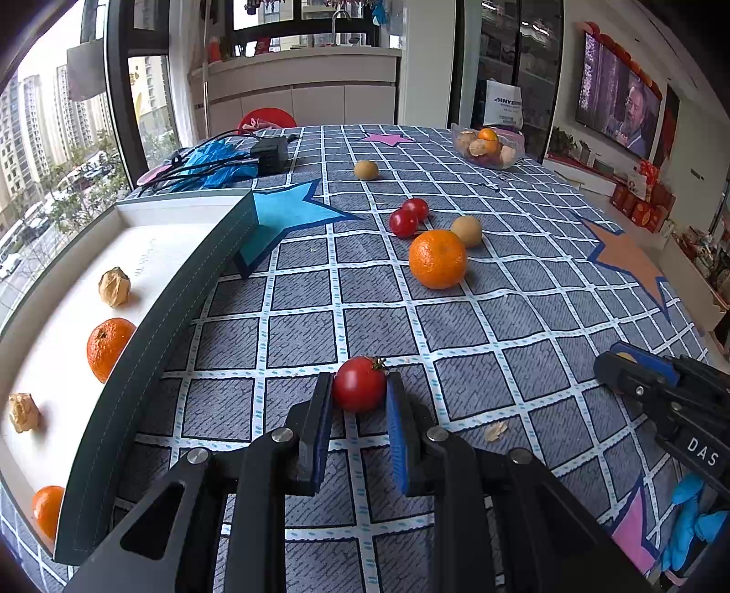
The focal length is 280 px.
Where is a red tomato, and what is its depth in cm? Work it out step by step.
Location: (358, 387)
Edge pixels: (359, 356), (359, 412)
Size in the image = 412 - 356 = 56 px
Actual size ~ 2.3 cm
Depth = focal length * actual size / size in the image = 280 * 2.3 / 56 = 11.5 cm
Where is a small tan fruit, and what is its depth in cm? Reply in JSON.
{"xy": [467, 227], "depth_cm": 19.3}
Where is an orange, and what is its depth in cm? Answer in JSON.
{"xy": [437, 254], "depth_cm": 15.5}
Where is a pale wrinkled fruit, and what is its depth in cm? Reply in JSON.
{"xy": [120, 285], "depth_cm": 14.4}
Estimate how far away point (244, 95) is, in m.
1.056
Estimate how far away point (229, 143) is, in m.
0.469
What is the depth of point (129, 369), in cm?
9.8
